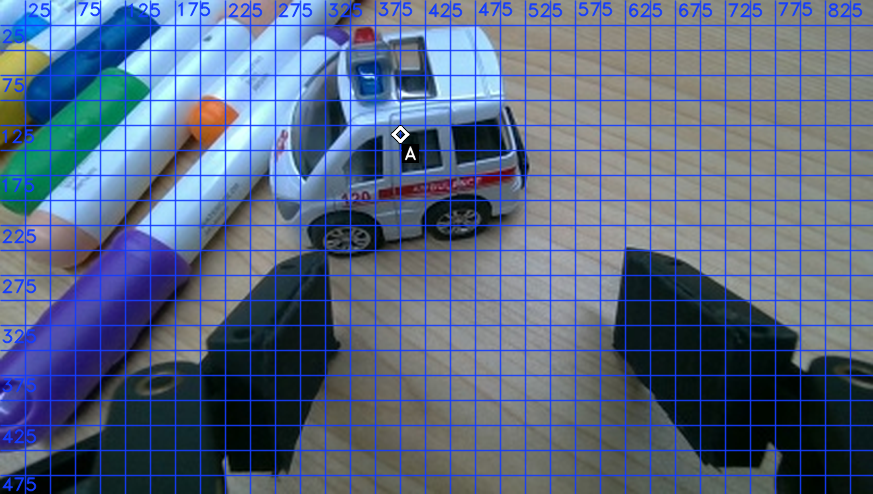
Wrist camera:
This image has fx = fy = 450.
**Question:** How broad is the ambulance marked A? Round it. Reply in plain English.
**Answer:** The ambulance marked A: about 6 centimeters.

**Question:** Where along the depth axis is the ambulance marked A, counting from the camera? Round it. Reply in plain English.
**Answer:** Roughly 9 centimeters.

